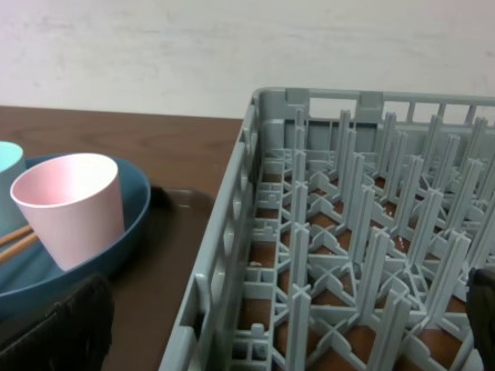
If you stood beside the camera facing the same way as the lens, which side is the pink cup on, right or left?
left
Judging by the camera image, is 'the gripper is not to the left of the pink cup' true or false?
true
